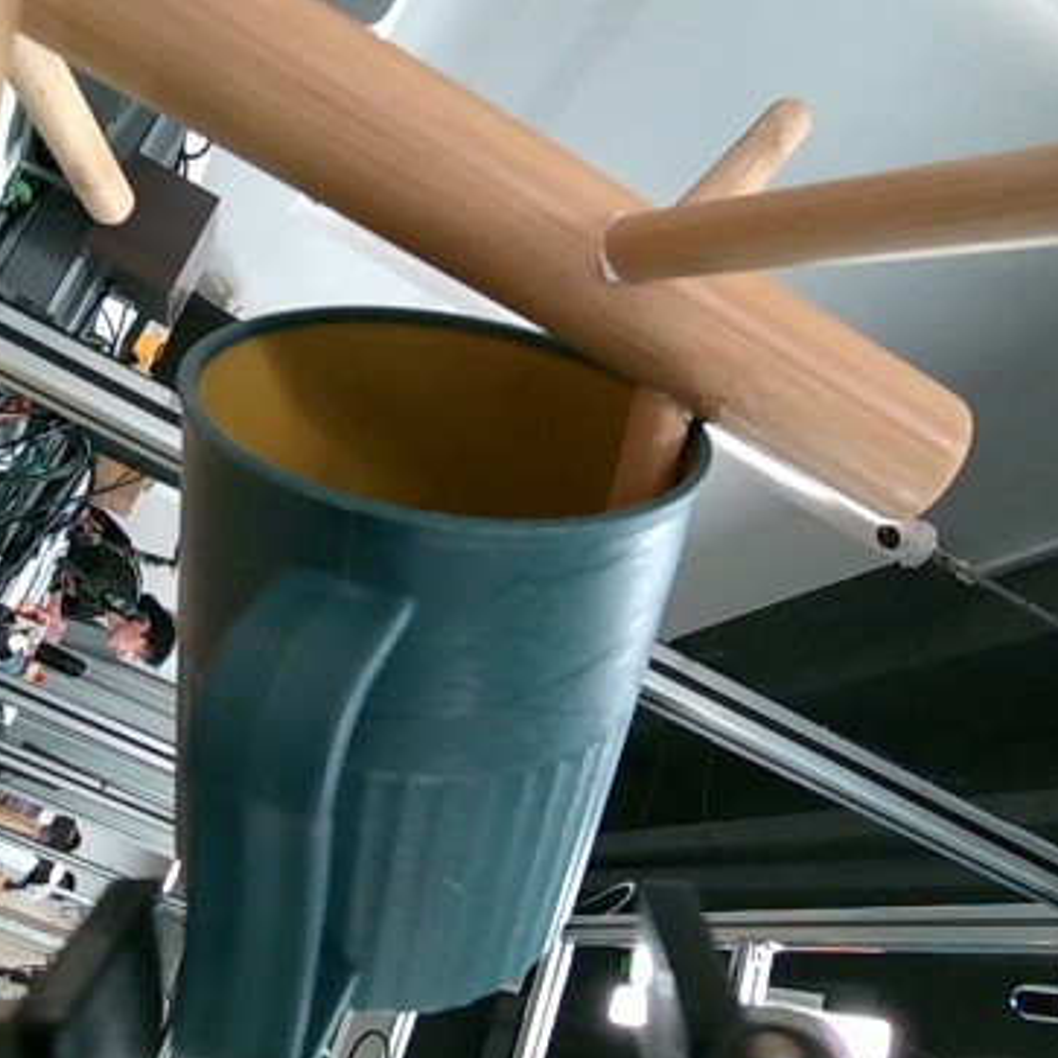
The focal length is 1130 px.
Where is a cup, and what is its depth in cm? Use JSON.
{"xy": [424, 601], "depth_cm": 14.2}
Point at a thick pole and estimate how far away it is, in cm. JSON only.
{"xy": [158, 7], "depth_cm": 14.3}
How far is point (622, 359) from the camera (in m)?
0.17
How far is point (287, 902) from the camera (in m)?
0.14
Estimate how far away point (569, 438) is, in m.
0.19
